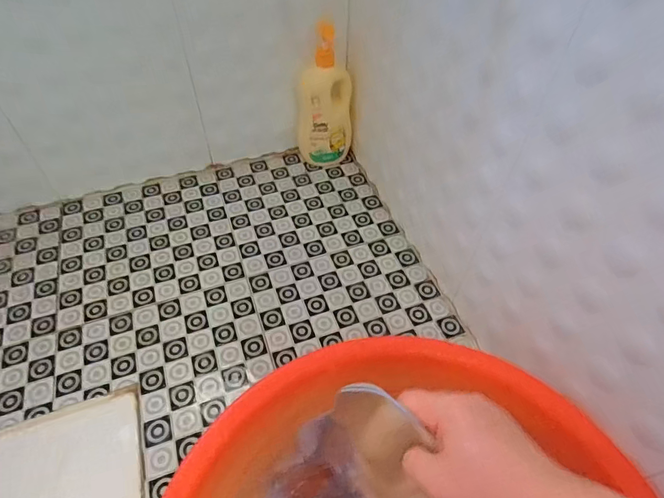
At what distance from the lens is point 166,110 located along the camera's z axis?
2.446ft

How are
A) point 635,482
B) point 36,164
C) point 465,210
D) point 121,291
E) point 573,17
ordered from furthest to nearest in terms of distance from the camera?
point 36,164, point 121,291, point 465,210, point 635,482, point 573,17

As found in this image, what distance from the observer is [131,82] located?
69.7 cm

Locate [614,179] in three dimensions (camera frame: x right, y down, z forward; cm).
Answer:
(23.7, -5.8, 34.8)

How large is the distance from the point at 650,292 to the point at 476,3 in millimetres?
329

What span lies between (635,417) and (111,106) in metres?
0.843

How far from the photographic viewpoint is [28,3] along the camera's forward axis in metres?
0.572

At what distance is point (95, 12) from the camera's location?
60.9cm

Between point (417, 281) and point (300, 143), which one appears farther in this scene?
point (300, 143)

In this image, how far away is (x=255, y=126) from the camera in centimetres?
81.2

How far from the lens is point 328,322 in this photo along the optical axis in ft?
2.069

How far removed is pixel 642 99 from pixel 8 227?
0.941 metres

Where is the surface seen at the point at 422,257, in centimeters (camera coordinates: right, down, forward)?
(15.2, 1.4, 69.6)

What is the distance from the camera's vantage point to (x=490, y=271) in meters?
0.532

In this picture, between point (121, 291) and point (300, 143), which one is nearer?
point (121, 291)

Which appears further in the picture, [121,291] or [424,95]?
[121,291]

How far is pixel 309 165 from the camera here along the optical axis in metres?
0.860

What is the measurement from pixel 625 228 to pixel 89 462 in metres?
0.620

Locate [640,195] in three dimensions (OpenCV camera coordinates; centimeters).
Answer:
(24.6, -4.3, 33.0)

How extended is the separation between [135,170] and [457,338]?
0.668 m

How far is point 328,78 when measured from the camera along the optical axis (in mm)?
731

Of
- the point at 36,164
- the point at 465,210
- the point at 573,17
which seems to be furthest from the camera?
the point at 36,164

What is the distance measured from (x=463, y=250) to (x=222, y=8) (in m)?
0.525
